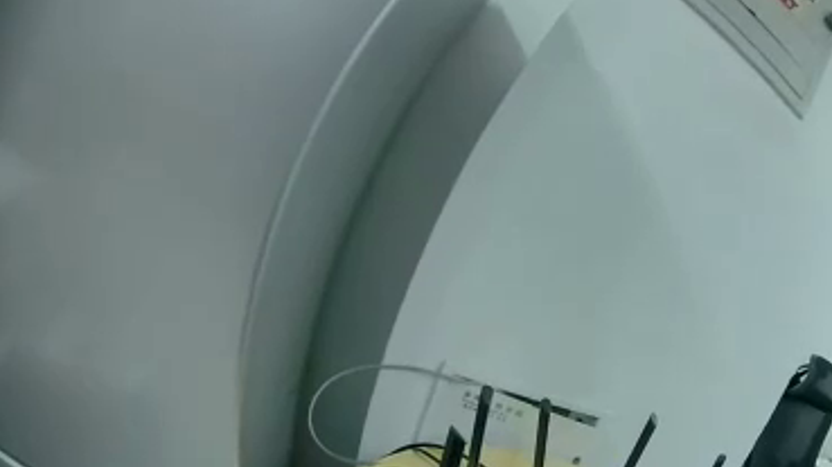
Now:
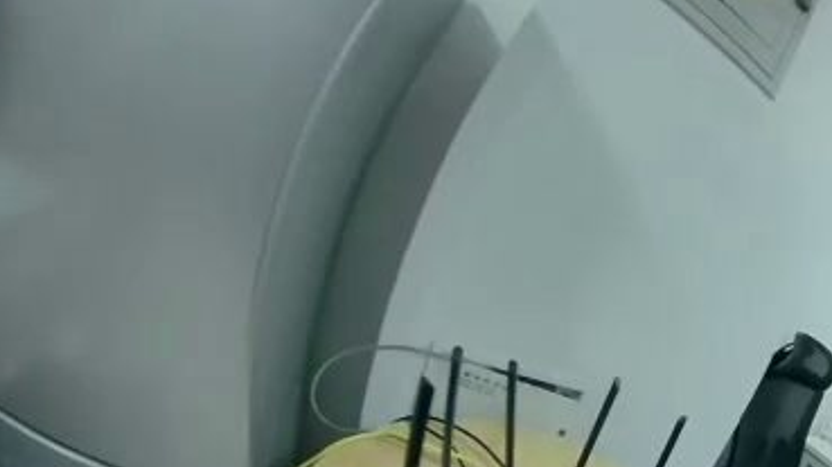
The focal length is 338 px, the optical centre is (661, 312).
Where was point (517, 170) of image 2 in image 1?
[540, 183]
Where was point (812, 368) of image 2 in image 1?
[825, 391]
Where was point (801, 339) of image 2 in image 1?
[815, 361]
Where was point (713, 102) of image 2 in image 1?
[743, 121]
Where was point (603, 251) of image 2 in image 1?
[627, 272]
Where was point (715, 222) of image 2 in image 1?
[741, 244]
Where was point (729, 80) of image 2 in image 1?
[759, 98]
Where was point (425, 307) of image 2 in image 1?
[435, 327]
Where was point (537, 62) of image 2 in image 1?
[566, 69]
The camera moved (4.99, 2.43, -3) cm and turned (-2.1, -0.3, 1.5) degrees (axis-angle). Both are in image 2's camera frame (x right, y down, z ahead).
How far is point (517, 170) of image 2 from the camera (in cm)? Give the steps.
In image 1: (540, 183)
Lens distortion: too large to triangulate
Depth ≈ 53.1 cm
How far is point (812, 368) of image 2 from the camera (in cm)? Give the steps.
In image 1: (825, 391)
Lens distortion: too large to triangulate
Depth ≈ 118.9 cm
